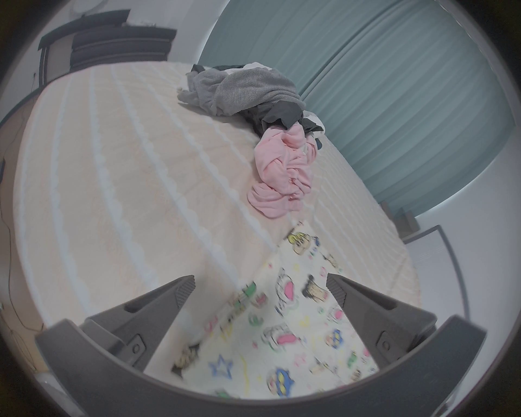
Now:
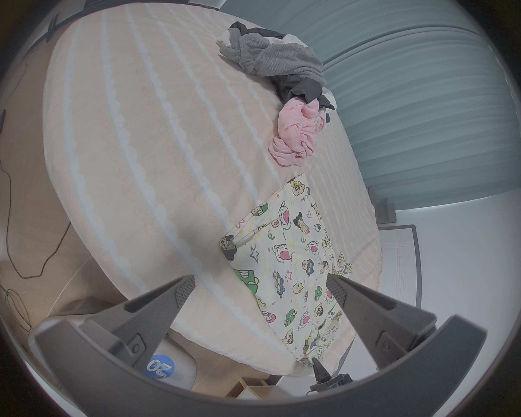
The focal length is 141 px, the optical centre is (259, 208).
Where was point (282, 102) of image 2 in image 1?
[260, 137]
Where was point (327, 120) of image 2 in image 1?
[319, 146]
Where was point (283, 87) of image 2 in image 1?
[257, 121]
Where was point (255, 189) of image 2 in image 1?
[231, 267]
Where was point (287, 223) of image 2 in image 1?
[292, 298]
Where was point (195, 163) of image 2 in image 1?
[134, 246]
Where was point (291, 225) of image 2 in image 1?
[298, 299]
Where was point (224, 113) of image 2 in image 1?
[178, 167]
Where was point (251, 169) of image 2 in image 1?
[222, 237]
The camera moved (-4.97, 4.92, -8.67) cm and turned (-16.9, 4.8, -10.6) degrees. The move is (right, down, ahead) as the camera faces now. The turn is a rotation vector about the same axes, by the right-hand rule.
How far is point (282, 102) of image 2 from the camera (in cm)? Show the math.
In image 1: (260, 137)
Lens distortion: too large to triangulate
Estimated depth: about 38.3 cm
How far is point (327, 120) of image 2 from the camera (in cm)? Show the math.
In image 1: (319, 146)
Lens distortion: too large to triangulate
Estimated depth: about 48.6 cm
